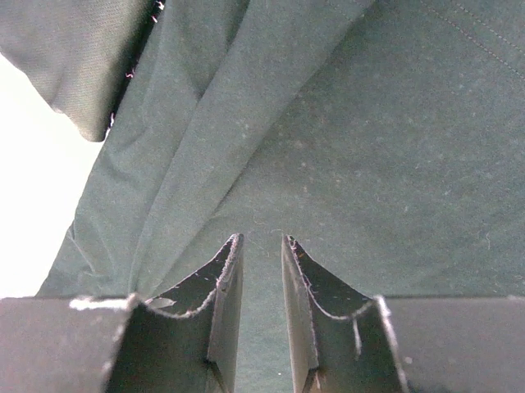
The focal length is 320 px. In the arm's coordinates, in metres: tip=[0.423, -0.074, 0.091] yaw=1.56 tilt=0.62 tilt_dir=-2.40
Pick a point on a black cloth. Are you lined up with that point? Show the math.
Black cloth: pixel (353, 127)
Going straight down, the gripper lands at: (315, 184)
Gap right in the image ≈ 0.022 m
Gap up in the image ≈ 0.040 m
Image right, in the arm's axes = (cos(yaw), sin(yaw)) = (cos(1.56), sin(1.56)) = (0.011, 1.000)
Image up, in the arm's axes = (-sin(yaw), cos(yaw)) = (-1.000, 0.011)
Move = gap right × image right + gap up × image up = 0.022 × (0.011, 1.000) + 0.040 × (-1.000, 0.011) = (-0.040, 0.022) m
Goal = tip + move = (0.423, -0.074) + (-0.040, 0.022) = (0.383, -0.052) m
Length of the move = √((-0.040)² + 0.022²) = 0.046 m
Lined up (within 0.02 m)? 0.046 ≥ 0.02, so no
